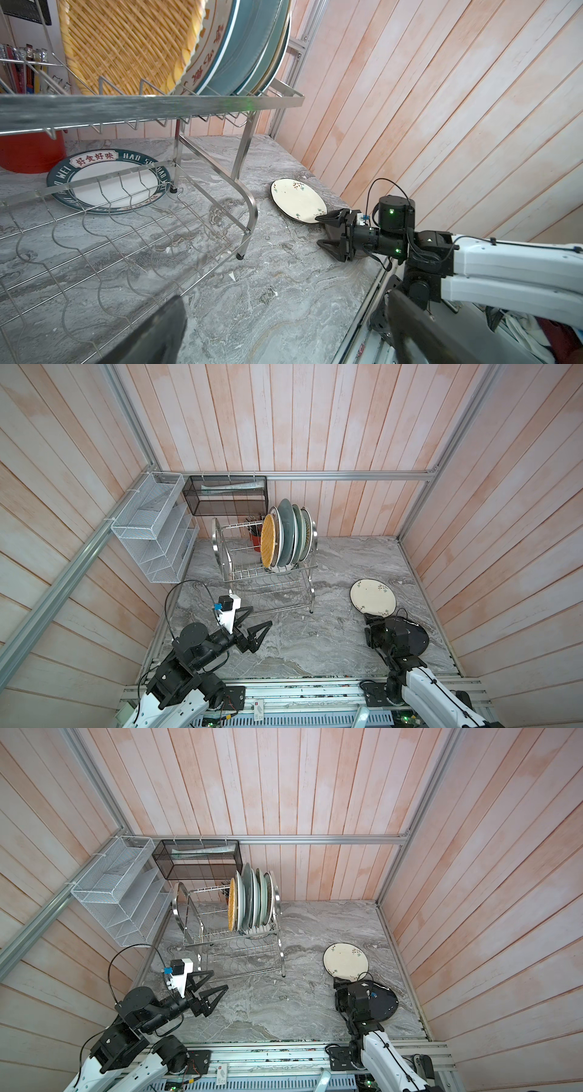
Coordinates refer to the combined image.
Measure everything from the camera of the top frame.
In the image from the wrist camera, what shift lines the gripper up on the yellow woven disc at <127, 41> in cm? left by 14.0; up by 11.6
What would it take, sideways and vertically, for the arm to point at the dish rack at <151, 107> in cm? left by 6.8; up by 7.5
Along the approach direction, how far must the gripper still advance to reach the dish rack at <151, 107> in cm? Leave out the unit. 5.1
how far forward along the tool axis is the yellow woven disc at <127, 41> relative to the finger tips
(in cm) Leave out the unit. 15.9
